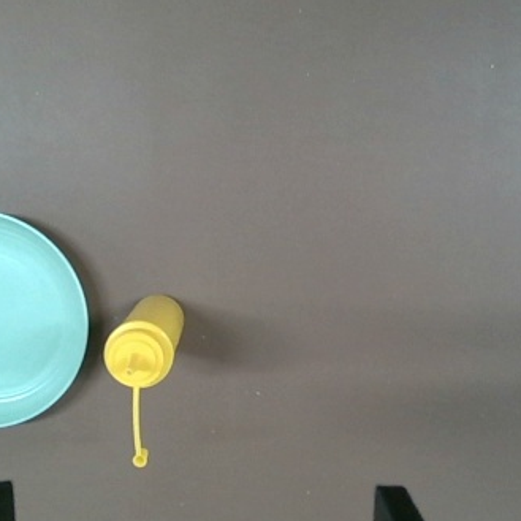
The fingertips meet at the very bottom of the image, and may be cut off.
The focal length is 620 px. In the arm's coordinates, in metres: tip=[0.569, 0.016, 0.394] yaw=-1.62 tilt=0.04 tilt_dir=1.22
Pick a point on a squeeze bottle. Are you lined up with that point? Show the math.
Squeeze bottle: at (144, 342)
Going straight down, the gripper lands at: (238, 295)
Error right in the image ≈ -0.060 m
Error up in the image ≈ -0.011 m
Image right, in the arm's axes = (cos(yaw), sin(yaw)) = (cos(-1.62), sin(-1.62)) = (-0.049, -0.999)
Image up, in the arm's axes = (-sin(yaw), cos(yaw)) = (0.999, -0.049)
Move = error right * image right + error up * image up = -0.060 * (-0.049, -0.999) + (-0.011) * (0.999, -0.049) = (-0.008, 0.060) m
New position = tip + move = (0.569, 0.016) + (-0.008, 0.060) = (0.561, 0.076) m
Distance to move = sqrt((-0.008)^2 + 0.060^2) = 0.061 m
Lined up (within 0.02 m)? 0.061 >= 0.02, so no
